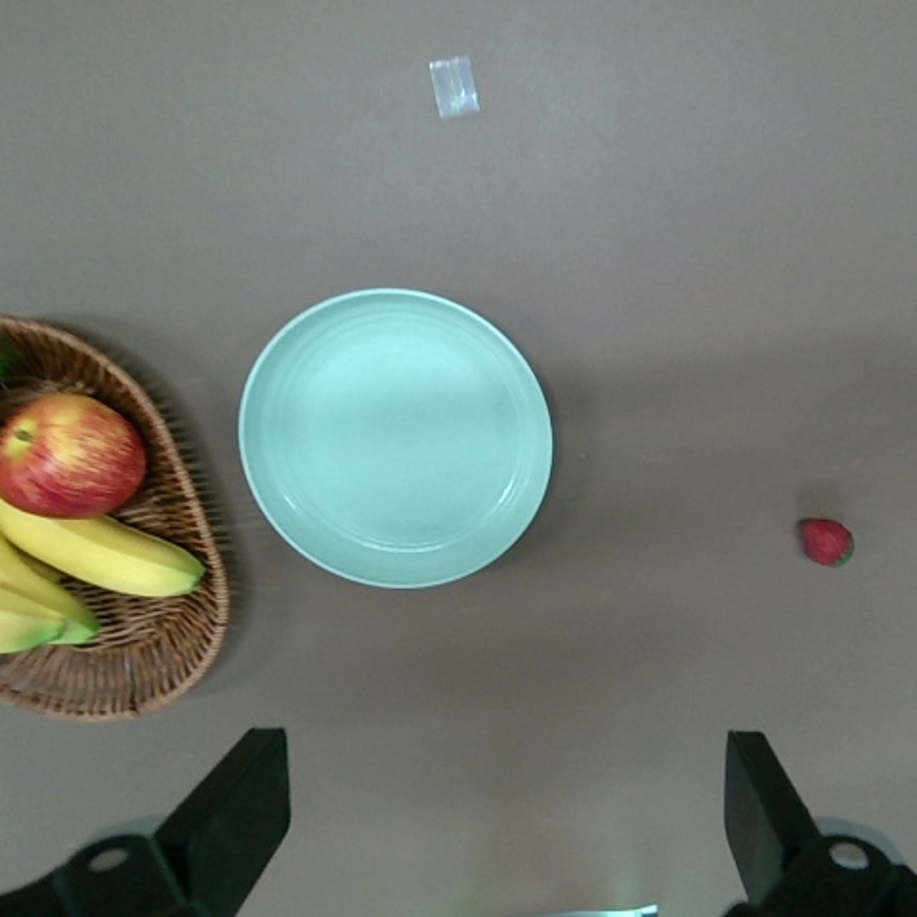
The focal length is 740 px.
Which way along the left-right axis of the frame is the hand from the red strawberry at pixel <828, 543>?
Answer:
left
To close up the space between the gripper and the small pale scrap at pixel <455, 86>, which way should the gripper move sideways?
Answer:
left
Which vertical direction in the image leads the gripper toward the round mint-green plate at pixel <400, 440>?
Answer:
up
Which direction, right or left, gets the red strawberry at pixel <828, 543> over to the round mint-green plate at pixel <400, 440>?
Answer:
left
Which way does the red strawberry at pixel <828, 543> have to go in the picture to reach the small pale scrap? Up or down?
Answer:
up
Would the fingertips stop short of being level with the red strawberry at pixel <828, 543> if the gripper moved 20 cm the way it points? (Y/N)
Answer:
Y
